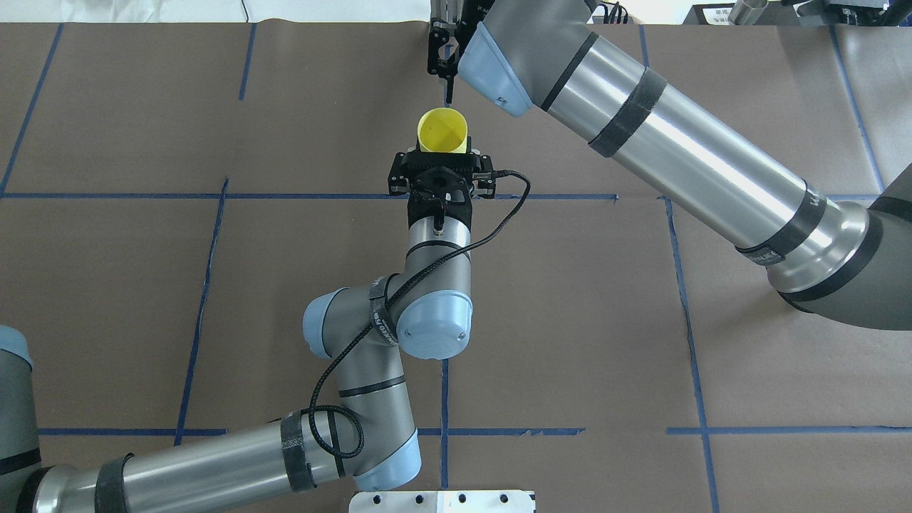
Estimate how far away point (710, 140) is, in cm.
40.1
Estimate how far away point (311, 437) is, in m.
0.515
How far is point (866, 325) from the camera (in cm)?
42.5
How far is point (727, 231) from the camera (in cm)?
43.0
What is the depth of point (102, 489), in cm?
46.7
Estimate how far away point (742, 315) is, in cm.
82.3
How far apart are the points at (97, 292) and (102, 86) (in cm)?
43.3
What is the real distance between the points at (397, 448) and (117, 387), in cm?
52.4
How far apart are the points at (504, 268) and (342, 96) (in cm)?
46.9
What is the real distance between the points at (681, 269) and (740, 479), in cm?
33.0
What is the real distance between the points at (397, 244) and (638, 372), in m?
0.446
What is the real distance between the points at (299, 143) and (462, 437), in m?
0.600
